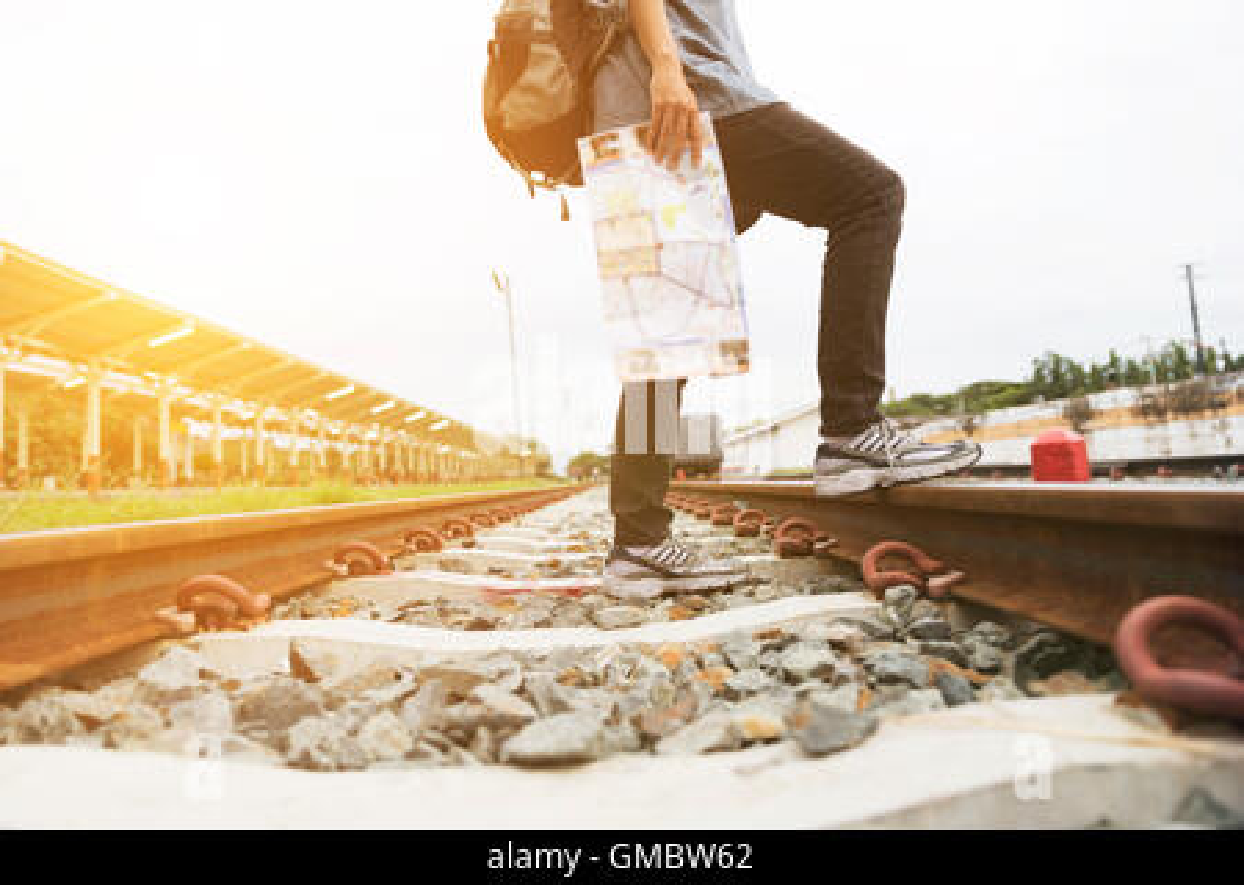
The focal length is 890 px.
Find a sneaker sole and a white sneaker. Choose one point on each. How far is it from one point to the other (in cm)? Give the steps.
Sneaker sole: pixel (888, 477), depth ≈ 152.7 cm
White sneaker: pixel (886, 460), depth ≈ 153.1 cm
Offset across the image ≈ 2.9 cm
Depth offset = 153.1 - 152.7 = 0.4 cm
Straight-line distance = √(offset across the image² + depth offset²) = √(2.9² + 0.4²) = 2.9 cm
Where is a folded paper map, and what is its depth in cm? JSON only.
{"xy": [664, 258], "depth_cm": 123.5}
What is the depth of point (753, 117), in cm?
143.1
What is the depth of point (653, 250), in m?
1.240
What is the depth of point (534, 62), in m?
1.494
